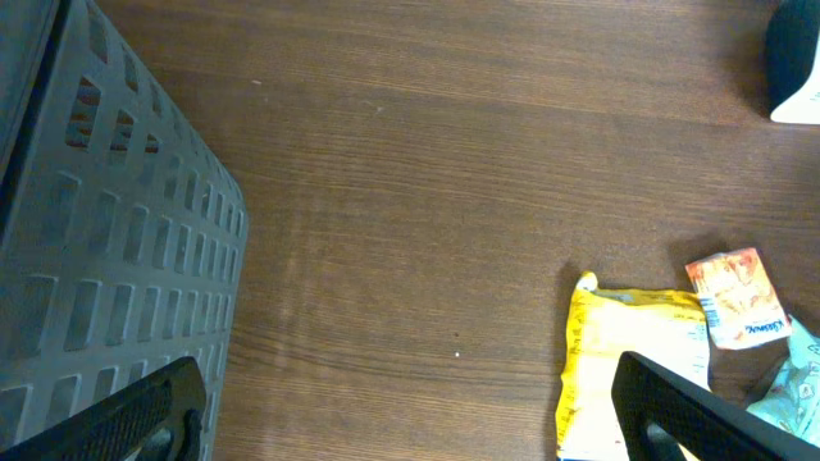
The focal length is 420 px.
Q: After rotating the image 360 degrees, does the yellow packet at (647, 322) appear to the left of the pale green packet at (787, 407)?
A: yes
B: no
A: A
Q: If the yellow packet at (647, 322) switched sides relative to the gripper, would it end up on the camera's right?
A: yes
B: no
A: B
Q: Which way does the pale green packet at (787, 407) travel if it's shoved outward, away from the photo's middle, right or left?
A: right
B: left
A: A
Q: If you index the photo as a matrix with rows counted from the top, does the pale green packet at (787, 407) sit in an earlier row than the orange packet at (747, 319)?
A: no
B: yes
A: A
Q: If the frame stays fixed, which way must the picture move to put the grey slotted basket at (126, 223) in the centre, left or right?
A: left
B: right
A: B
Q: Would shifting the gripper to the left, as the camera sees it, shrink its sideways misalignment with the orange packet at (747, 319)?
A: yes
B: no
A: B
